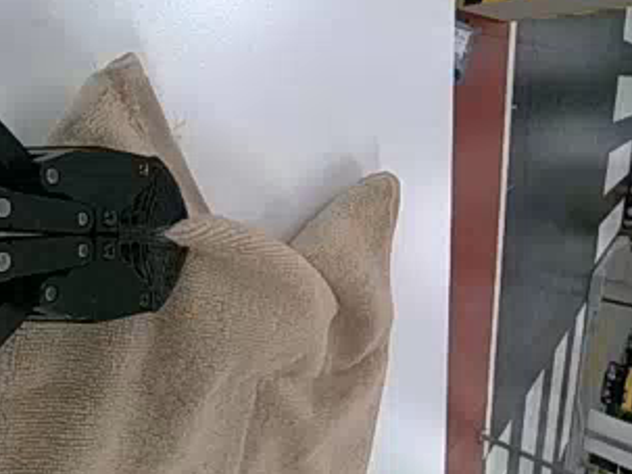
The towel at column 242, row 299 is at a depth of 0.263 m.
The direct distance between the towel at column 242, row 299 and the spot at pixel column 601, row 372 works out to 8.332 m.
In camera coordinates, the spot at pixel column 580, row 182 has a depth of 4.564 m.
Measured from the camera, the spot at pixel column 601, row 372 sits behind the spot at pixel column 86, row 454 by 6.673 m.
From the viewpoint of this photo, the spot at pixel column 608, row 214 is 6.157 m away.
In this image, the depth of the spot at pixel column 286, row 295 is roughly 0.274 m.
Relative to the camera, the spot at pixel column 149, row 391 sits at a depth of 0.244 m.
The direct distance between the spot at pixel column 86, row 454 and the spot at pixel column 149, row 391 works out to 0.038 m.
